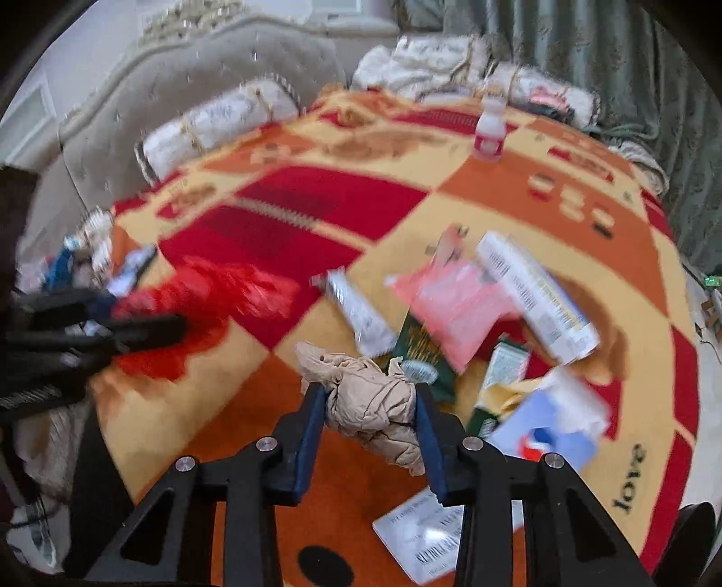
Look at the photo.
Which is the far one, the surface at <172, 341> or the pink packet? Don't guess: give skip if it isn't shown.
the pink packet
What's the camera's distance to the surface at <551, 329>?
approx. 16.5 cm
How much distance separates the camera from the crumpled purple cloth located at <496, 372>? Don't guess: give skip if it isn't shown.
skip
Calculate the distance from the printed card located at <420, 537> to the surface at <374, 267>. Don't guess: give skip if it isn't shown.
approx. 20.2 cm
At which pixel can you see a blue-and-white pack, and how far away, in centimetres? Don't guess: give skip if it isn't shown.
<555, 428>, 9.7 cm
Point to a green packet, then give the depth in centimetres. Don't guess: give skip if it isn't shown.
<420, 356>, 17.3 cm
